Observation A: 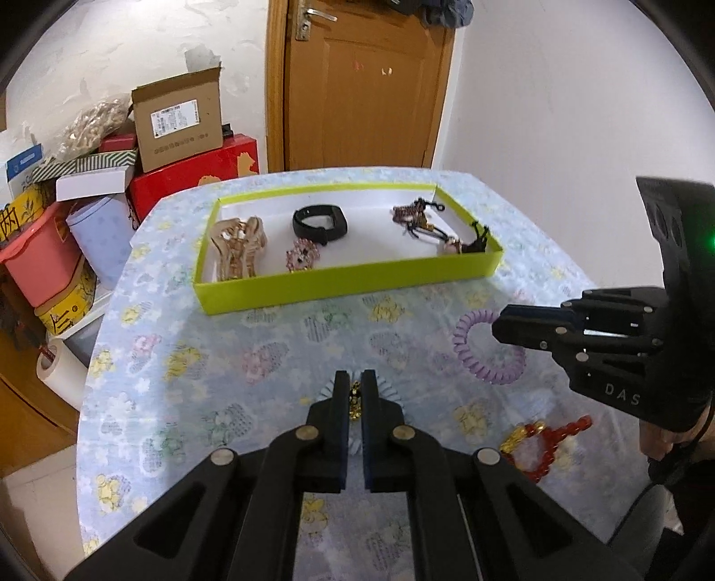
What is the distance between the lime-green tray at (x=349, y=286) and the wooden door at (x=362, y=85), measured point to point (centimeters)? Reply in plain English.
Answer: Around 104.0 centimetres, point to point.
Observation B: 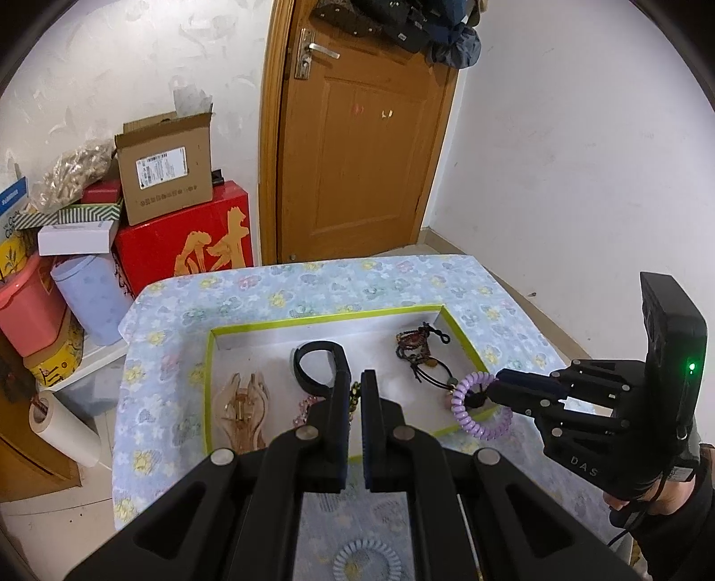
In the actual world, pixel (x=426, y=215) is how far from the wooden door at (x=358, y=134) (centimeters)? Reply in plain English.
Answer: Just about 73.5 centimetres.
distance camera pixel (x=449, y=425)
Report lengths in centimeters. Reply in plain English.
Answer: 24.9 centimetres from the camera.
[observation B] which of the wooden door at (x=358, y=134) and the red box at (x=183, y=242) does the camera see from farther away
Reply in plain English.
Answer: That would be the wooden door.
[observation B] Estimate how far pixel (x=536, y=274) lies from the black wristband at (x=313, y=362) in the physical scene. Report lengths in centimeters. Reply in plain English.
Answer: ~124.2 centimetres
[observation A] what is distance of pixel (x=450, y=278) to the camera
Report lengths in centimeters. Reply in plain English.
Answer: Pixel (x=450, y=278) sits about 24.4 centimetres away.
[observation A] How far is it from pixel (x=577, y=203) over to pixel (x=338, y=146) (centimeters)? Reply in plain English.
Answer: approx 106.8 centimetres
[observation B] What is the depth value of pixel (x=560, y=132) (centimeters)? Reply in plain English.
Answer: It's about 73.6 centimetres away.
